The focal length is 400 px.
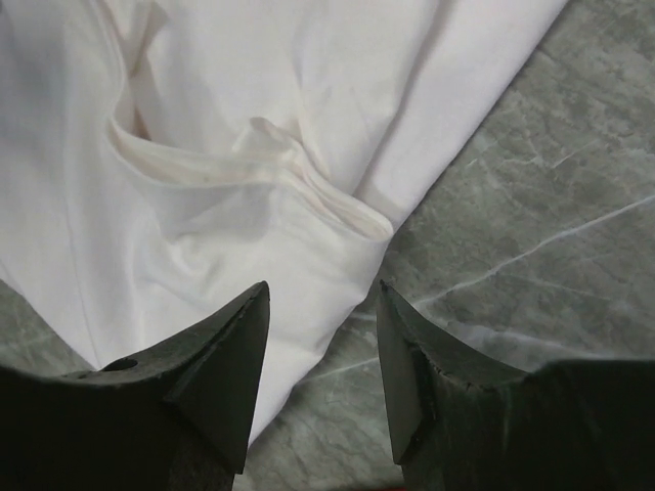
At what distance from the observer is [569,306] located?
0.19m

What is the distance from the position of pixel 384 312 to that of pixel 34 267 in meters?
0.27

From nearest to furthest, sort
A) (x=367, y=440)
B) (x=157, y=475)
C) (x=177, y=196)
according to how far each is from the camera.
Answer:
(x=157, y=475), (x=177, y=196), (x=367, y=440)

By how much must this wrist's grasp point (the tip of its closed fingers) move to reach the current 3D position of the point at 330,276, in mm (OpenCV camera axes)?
(3, -2, 49)

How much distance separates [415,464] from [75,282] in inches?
10.16

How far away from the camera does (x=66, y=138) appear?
0.24 m

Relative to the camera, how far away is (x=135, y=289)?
0.24 metres

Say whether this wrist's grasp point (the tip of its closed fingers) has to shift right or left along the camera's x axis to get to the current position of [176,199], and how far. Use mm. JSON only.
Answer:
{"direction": "left", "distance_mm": 66}

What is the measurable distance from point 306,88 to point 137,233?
5.14 inches

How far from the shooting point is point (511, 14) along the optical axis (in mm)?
171

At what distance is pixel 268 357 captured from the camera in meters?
0.23

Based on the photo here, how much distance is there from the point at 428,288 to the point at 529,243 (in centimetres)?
5.3

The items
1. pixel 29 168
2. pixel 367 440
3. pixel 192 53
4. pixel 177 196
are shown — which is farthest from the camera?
pixel 29 168

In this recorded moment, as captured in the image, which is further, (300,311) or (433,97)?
(300,311)

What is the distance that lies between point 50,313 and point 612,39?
34.9 cm

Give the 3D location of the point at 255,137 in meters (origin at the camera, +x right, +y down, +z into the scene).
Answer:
(-0.038, -0.050, 0.190)

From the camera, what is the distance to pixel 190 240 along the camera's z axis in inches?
8.48

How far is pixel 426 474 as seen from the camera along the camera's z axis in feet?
0.24

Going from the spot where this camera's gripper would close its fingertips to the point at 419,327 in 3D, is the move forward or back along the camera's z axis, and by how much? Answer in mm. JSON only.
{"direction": "back", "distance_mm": 50}

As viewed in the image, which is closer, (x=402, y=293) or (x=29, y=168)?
(x=402, y=293)

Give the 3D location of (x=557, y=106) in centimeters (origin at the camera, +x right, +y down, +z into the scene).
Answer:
(9.9, -6.1, 17.8)

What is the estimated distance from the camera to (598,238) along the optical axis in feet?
0.60

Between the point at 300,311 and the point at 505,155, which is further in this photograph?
the point at 300,311

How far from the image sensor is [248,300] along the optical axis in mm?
122

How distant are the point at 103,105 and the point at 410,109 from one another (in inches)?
7.02

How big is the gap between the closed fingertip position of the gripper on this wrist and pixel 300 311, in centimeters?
6.6

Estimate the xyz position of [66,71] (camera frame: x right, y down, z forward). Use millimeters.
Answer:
(-163, -104, 241)
